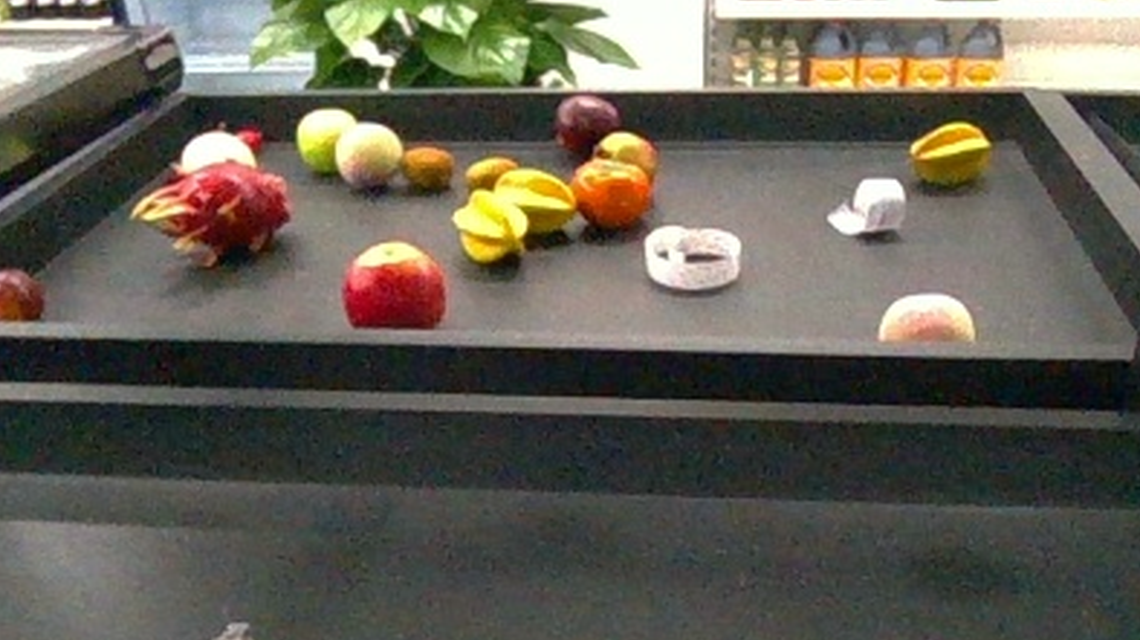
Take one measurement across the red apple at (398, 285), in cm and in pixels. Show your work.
True size ≈ 9.3 cm
Opposite edges: (342, 285), (444, 285)
Size in pixels = 444 − 342 = 102 px
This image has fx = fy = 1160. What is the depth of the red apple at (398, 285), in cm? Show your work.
Depth = focal length × true size ÷ size in pixels = 1160 × 9.3 ÷ 102 = 105.8 cm
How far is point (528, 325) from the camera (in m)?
1.112
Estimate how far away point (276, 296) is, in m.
1.176
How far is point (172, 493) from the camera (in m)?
0.879
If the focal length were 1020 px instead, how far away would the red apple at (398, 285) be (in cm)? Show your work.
Depth = focal length × true size ÷ size in pixels = 1020 × 9.3 ÷ 102 = 93.0 cm
